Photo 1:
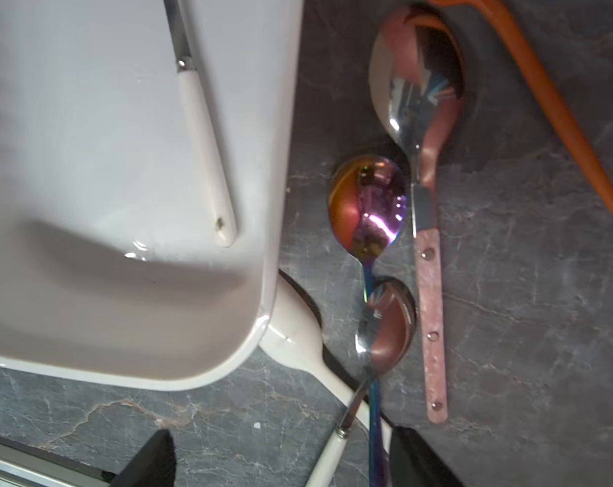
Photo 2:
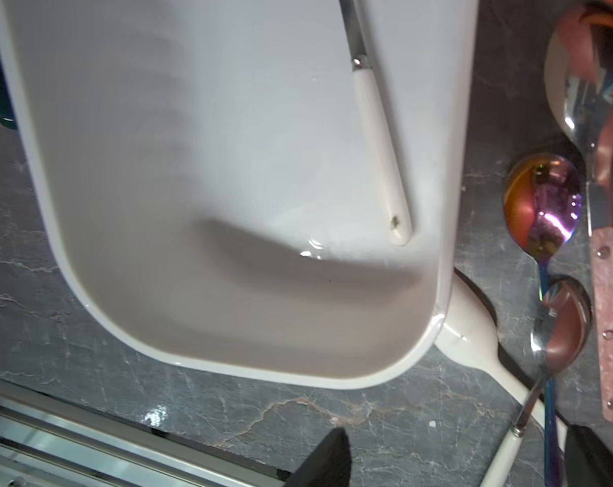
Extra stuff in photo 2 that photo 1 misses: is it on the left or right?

left

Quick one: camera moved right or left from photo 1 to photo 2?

left

